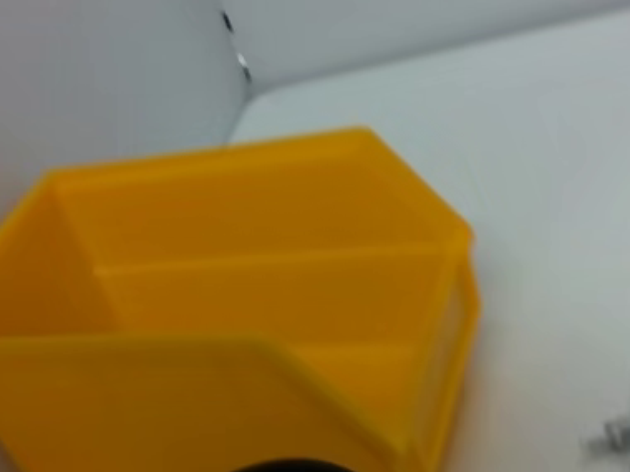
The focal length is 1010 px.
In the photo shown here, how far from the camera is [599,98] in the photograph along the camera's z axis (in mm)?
647

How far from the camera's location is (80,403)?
16.19 inches

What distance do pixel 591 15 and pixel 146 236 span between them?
1.300ft

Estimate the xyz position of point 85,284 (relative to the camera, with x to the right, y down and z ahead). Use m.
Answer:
(-0.121, 0.025, 0.525)

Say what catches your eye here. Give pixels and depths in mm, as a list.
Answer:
- yellow trash can (221,376): 370 mm

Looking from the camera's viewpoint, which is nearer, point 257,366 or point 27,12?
point 257,366

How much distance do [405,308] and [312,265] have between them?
49mm

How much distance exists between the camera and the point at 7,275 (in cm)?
47.4

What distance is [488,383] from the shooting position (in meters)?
0.47

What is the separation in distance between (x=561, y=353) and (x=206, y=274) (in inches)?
6.94

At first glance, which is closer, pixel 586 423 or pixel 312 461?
pixel 312 461

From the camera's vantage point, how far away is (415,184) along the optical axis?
17.90 inches

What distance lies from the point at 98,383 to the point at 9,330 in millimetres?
94

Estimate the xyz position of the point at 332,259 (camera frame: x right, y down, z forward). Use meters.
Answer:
(0.008, 0.011, 0.483)

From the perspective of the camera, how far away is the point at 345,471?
305 mm

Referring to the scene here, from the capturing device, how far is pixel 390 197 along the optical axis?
45.7 cm

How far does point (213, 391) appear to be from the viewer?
378 mm

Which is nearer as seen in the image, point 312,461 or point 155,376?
point 312,461
